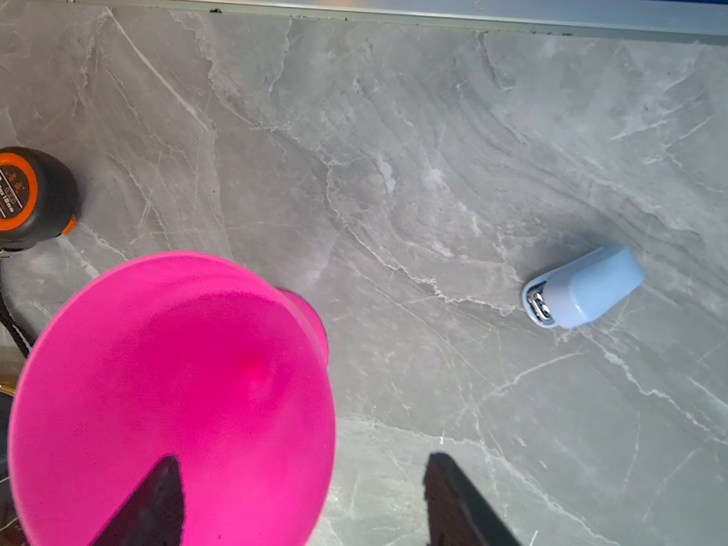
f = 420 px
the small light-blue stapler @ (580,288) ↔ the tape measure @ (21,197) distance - 0.322 metres
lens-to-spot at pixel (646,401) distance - 0.281 metres
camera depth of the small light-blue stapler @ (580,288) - 0.242 metres
